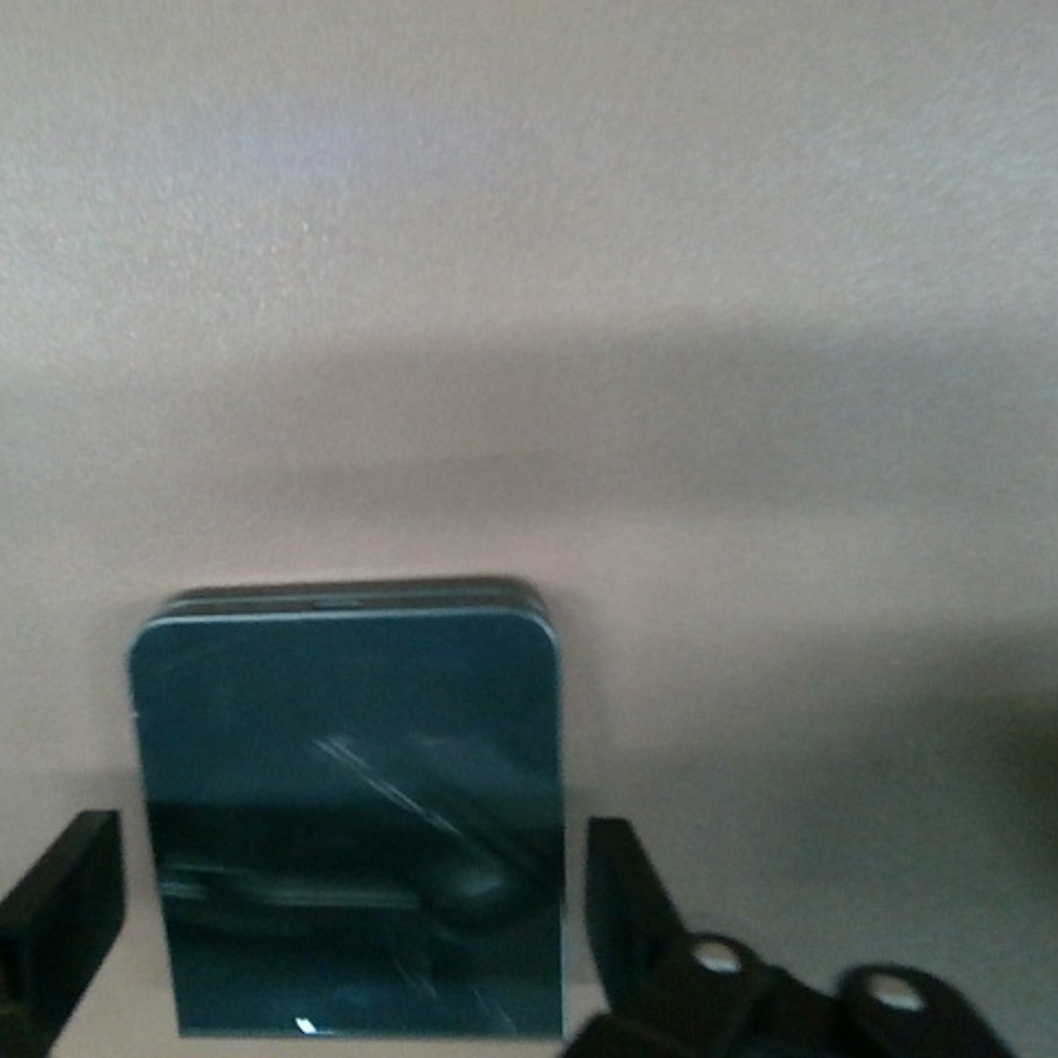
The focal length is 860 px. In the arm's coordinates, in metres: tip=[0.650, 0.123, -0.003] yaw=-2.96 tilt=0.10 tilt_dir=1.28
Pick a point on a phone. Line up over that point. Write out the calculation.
Phone: pixel (351, 805)
Going straight down, the gripper lands at: (361, 842)
Gap right in the image ≈ 0.000 m
Gap up in the image ≈ 0.018 m
Image right, in the arm's axes = (cos(yaw), sin(yaw)) = (cos(-2.96), sin(-2.96)) = (-0.984, -0.181)
Image up, in the arm's axes = (-sin(yaw), cos(yaw)) = (0.181, -0.984)
Move = gap right * image right + gap up * image up = 0.000 * (-0.984, -0.181) + 0.018 * (0.181, -0.984) = (0.003, -0.018) m
New position = tip + move = (0.650, 0.123) + (0.003, -0.018) = (0.653, 0.105) m
Length of the move = sqrt(0.003^2 + (-0.018)^2) = 0.018 m
Already lined up (within 0.02 m)? 0.018 < 0.02, so yes
